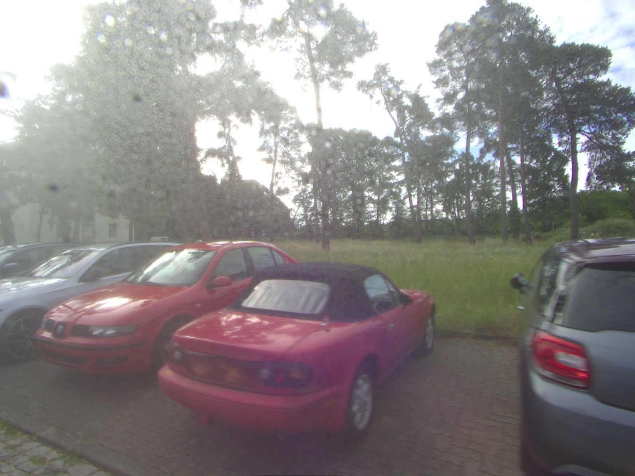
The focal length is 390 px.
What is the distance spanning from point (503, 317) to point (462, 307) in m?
0.90

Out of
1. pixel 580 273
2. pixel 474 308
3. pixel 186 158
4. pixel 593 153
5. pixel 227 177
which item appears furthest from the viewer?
pixel 593 153

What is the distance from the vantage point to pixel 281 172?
188ft

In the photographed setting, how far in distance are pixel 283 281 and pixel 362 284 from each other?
0.74 meters

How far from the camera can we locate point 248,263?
5.48 meters

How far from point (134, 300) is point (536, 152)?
1891 inches

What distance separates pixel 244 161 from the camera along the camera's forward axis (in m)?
15.0

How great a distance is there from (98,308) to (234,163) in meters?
11.4

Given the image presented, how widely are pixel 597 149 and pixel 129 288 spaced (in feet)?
155

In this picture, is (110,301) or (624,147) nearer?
(110,301)

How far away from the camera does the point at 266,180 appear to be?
2262 inches

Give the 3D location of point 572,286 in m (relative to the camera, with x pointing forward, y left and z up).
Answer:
(2.49, -1.56, -0.29)

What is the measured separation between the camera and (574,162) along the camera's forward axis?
3913 cm

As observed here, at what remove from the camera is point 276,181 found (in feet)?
184

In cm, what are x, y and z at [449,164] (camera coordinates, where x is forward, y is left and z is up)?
(5332, -1743, 944)

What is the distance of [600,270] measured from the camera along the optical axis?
7.75ft

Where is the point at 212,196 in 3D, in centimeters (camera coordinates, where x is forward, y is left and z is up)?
(1601, 437, 165)

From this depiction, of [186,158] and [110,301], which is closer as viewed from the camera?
[110,301]

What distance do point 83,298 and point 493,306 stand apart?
646 cm

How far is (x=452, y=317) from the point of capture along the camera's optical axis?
20.1 ft

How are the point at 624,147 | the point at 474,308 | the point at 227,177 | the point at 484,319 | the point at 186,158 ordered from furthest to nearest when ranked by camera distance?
1. the point at 624,147
2. the point at 227,177
3. the point at 186,158
4. the point at 474,308
5. the point at 484,319

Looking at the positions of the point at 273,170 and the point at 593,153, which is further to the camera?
the point at 273,170

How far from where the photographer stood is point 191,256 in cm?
535
